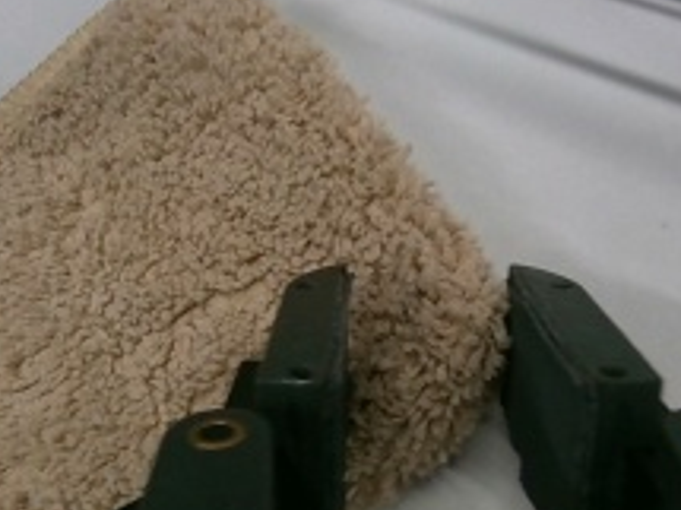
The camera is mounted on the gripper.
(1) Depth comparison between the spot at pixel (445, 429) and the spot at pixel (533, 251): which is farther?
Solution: The spot at pixel (533, 251)
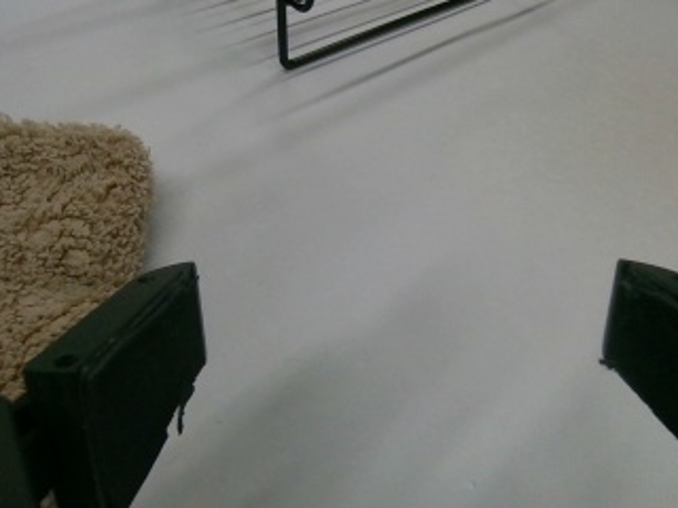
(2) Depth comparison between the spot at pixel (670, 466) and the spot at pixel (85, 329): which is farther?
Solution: The spot at pixel (670, 466)
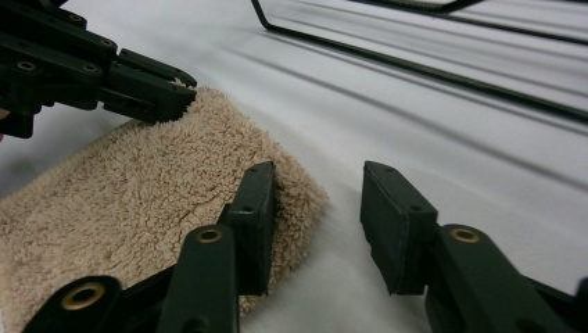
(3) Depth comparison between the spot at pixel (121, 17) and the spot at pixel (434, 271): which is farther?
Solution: The spot at pixel (121, 17)
